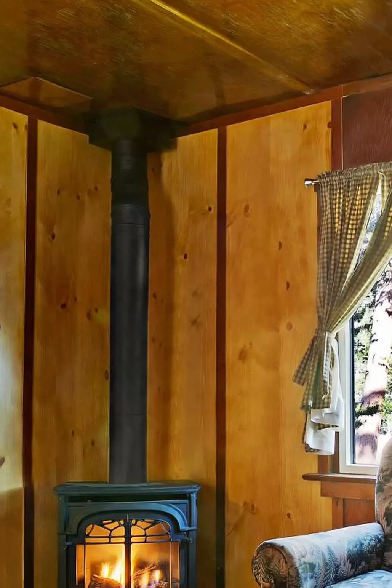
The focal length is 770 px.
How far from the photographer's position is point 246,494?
3752 mm

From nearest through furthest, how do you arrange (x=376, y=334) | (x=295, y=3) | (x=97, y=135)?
(x=295, y=3), (x=376, y=334), (x=97, y=135)

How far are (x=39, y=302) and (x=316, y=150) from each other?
61.2 inches

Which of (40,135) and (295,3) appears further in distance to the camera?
(40,135)

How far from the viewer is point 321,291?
3.54 metres

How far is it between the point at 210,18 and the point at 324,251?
1.09m

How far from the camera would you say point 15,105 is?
3.98 metres

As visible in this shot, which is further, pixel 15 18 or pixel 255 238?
pixel 255 238

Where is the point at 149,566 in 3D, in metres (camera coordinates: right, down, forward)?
(-0.22, 1.26, 3.45)

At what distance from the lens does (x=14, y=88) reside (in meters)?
3.88

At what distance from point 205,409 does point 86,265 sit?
993 mm

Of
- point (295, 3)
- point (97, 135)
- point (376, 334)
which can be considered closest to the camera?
point (295, 3)

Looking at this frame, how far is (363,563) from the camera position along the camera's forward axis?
8.92ft

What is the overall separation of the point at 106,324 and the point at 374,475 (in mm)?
1690

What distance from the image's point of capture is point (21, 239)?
391cm

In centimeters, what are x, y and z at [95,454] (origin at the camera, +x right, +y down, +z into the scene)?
(-54, 86, 409)

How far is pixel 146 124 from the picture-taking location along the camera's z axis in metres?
4.13

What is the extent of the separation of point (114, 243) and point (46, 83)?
0.79 meters

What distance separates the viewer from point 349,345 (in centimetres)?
362

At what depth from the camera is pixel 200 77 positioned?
3.72 metres

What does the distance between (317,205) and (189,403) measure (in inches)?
48.5

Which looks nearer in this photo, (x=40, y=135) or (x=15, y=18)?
(x=15, y=18)

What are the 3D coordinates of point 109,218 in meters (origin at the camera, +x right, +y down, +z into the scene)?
(-0.47, -0.40, 4.34)
